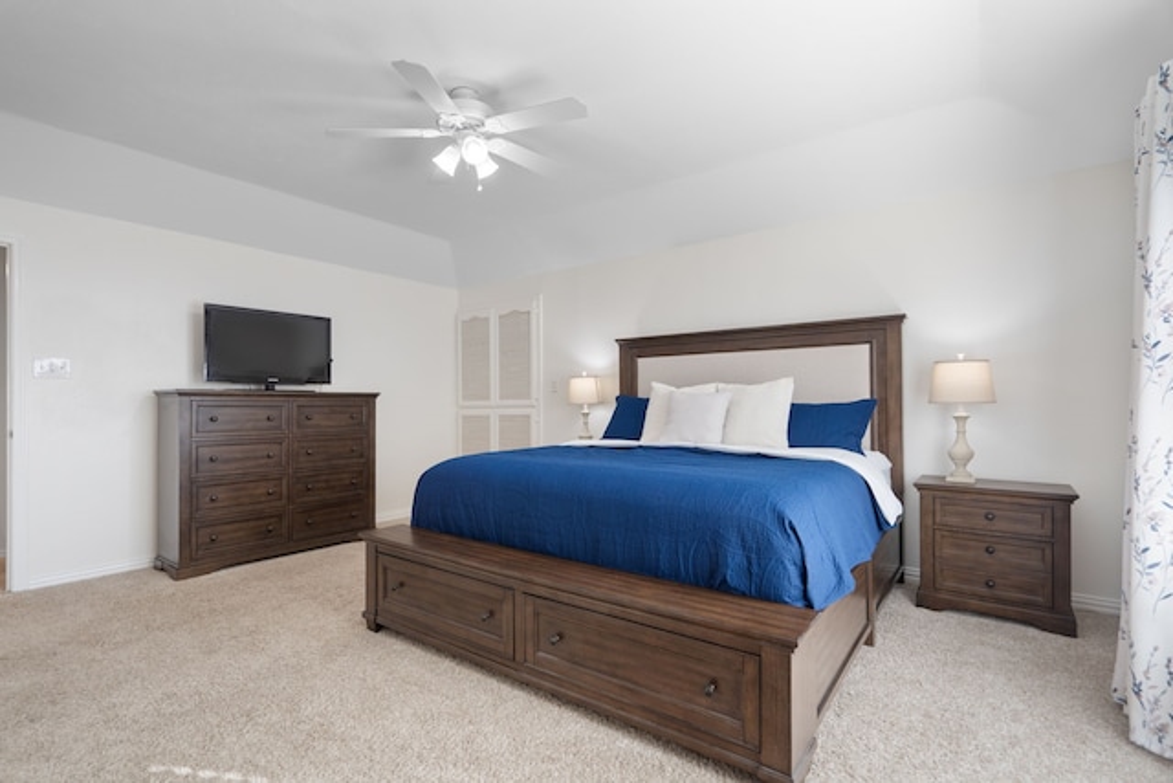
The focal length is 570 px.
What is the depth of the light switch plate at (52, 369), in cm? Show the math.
Edge pixels: (33, 367), (70, 368)
Real size: about 22.2 cm
Size in the image = sqrt((70 - 33)^2 + (368 - 367)^2) = 37 px
Distance = focal length * real size / size in the image = 570 * 22.2 / 37 = 342.0 cm
